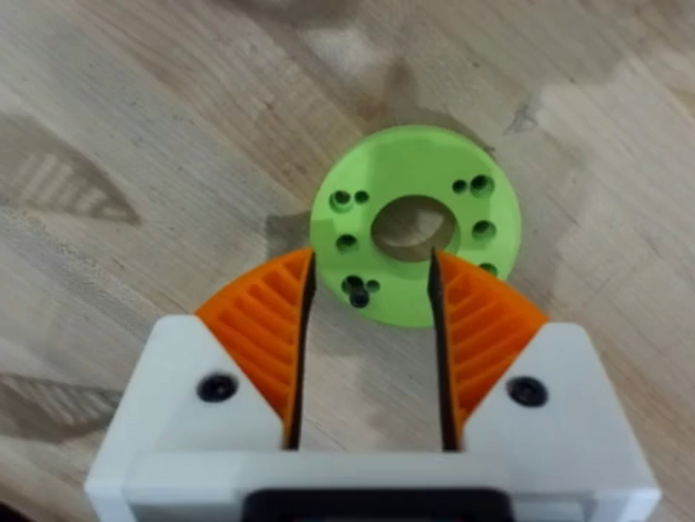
Question: Am I right that the spot at (640, 299) is closer to the camera than the spot at (646, 487), or not? Yes or no?
Answer: No

Question: How much distance separates the camera from the spot at (165, 179)? Answer in a sentence.
Answer: The camera is 24.0 cm from the spot at (165, 179).

Question: Depth estimate for the spot at (187, 293), please. Answer in a sentence.
Answer: It's 26.2 cm away.

